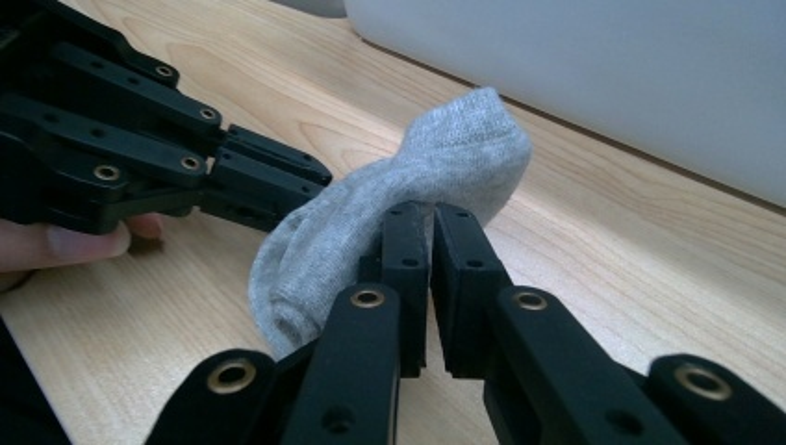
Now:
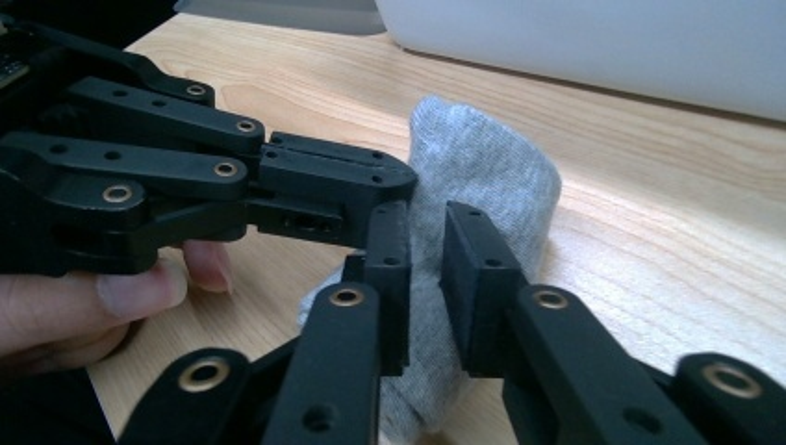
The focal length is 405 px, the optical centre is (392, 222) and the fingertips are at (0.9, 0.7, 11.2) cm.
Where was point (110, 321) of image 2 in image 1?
[51, 261]
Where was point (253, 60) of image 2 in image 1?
[203, 20]
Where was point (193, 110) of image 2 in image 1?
[163, 92]
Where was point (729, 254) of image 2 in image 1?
[611, 260]
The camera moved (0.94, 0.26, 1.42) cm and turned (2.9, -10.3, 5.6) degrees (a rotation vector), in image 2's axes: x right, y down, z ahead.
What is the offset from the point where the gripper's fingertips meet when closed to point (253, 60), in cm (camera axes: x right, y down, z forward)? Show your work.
Same point in image 1: (203, 20)
Lens distortion: small
Without the rotation = (203, 20) rotated by (-2.9, 10.3, -5.6) degrees = (273, 71)
Disparity in x = 273 - 253 = 20 px
Pixels from centre = 273 - 392 = -119 px
Depth = (focal length · move right - pixels from centre · move ahead) / disparity = (405 · 0.94 - (-119) · 1.42) / 20 = (380.7 - (-168.98)) / 20 = 549.68 / 20 = 27.5 cm
Right of the camera = (x - centre x) · depth / focal length = (253 - 392) · 27.5 / 405 = -9.4 cm
Down from the camera = (y - centre y) · depth / focal length = (60 - 222) · 27.5 / 405 = -11.0 cm
From the fingertips = (right, down, depth) - fingertips = (-9.4, -11.0, 27.5) - (0.9, 0.7, 11.2) = (-10.3, -11.7, 16.3) cm
Between the fingers? no
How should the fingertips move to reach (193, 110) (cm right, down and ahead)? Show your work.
Same point in image 1: (163, 92)
Lens distortion: small
Without the rotation = (163, 92) rotated by (-2.9, 10.3, -5.6) degrees = (244, 141)
Disparity in x = 244 - 193 = 51 px
Pixels from centre = 244 - 392 = -148 px
Depth = (focal length · move right - pixels from centre · move ahead) / disparity = (405 · 0.94 - (-148) · 1.42) / 51 = (380.7 - (-210.16)) / 51 = 590.86 / 51 = 11.6 cm
Right of the camera = (x - centre x) · depth / focal length = (193 - 392) · 11.6 / 405 = -5.7 cm
Down from the camera = (y - centre y) · depth / focal length = (110 - 222) · 11.6 / 405 = -3.2 cm
From the fingertips = (right, down, depth) - fingertips = (-5.7, -3.2, 11.6) - (0.9, 0.7, 11.2) = (-6.6, -3.9, 0.4) cm
Between the fingers? no
